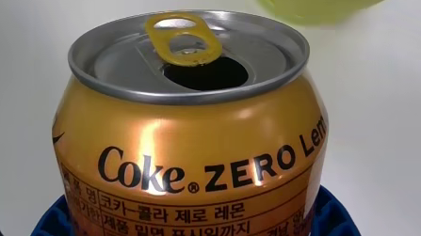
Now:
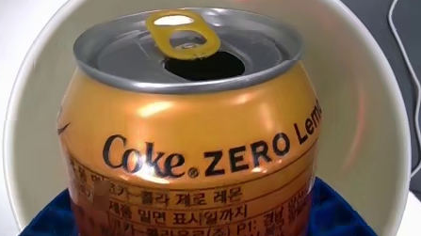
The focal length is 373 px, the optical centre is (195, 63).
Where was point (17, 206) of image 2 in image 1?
out of view
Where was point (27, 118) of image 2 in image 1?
out of view
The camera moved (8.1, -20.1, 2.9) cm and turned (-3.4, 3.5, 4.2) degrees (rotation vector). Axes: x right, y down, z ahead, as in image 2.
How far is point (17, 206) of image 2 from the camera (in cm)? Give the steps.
In image 1: out of view, so can't triangulate
Estimated depth ~ 19.4 cm
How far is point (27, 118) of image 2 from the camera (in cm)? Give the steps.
In image 1: out of view, so can't triangulate
Estimated depth ~ 21.0 cm
